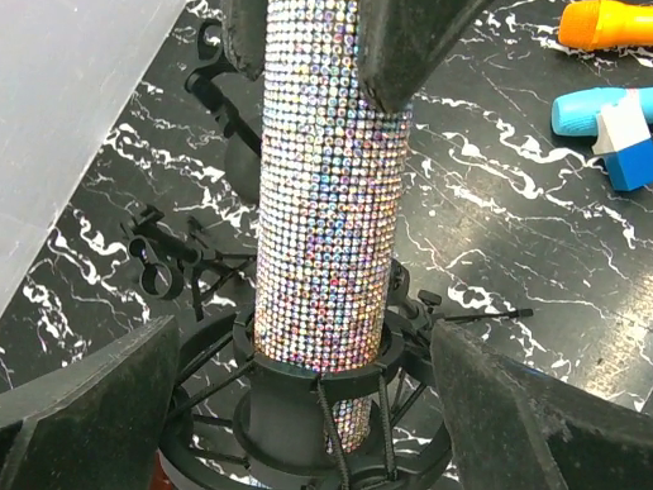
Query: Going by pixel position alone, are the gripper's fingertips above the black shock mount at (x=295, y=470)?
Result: yes
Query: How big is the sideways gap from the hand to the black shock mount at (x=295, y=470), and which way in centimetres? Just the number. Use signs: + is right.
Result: -0.2
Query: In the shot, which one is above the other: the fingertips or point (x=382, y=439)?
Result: the fingertips
